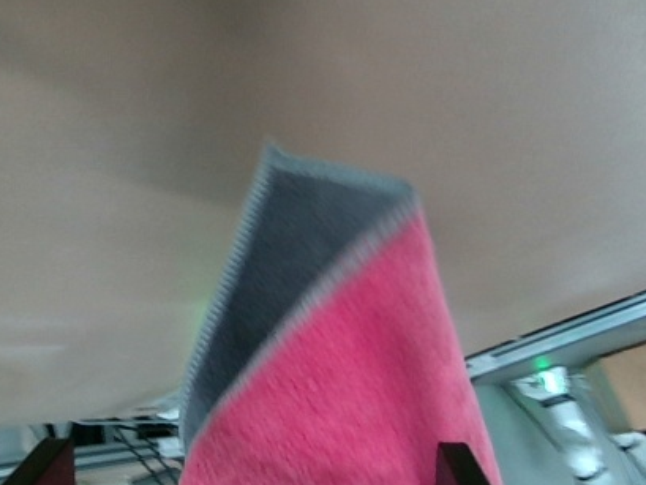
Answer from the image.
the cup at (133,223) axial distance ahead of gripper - Can't see any cup.
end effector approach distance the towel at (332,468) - 0.014 meters.
